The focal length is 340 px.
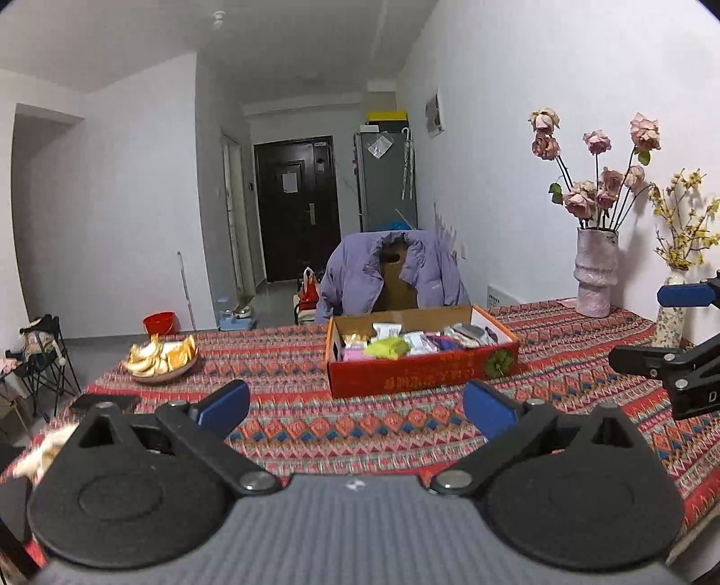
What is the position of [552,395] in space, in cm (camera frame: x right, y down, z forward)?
(31.8, 15.6, 46.8)

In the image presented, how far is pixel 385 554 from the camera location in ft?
0.135

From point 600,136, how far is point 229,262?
3531mm

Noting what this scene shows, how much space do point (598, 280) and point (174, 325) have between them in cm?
310.9

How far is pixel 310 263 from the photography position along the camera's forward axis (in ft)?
16.603

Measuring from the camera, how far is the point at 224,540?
41 mm

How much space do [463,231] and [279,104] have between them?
352.2 cm

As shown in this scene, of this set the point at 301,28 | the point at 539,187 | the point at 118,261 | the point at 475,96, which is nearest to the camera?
the point at 539,187

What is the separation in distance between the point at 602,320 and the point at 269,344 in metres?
0.873

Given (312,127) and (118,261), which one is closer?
(118,261)

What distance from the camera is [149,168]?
2.456 meters

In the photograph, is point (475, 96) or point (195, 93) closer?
point (475, 96)

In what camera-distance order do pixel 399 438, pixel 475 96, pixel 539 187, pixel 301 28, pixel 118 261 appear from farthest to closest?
pixel 118 261
pixel 301 28
pixel 475 96
pixel 539 187
pixel 399 438

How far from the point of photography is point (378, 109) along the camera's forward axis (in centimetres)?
350.5

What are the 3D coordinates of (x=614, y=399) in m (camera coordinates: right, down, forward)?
(0.420, 0.162, 0.414)

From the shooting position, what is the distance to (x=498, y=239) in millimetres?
1611

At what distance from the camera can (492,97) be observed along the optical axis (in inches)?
53.39

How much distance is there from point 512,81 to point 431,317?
1.193 meters

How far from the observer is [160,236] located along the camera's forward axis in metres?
2.642

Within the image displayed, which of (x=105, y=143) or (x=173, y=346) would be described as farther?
(x=105, y=143)

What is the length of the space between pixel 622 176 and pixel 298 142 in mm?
4709

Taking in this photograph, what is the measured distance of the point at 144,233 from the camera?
8.575ft

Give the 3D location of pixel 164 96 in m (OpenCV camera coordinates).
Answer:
(-1.768, -1.857, 2.281)
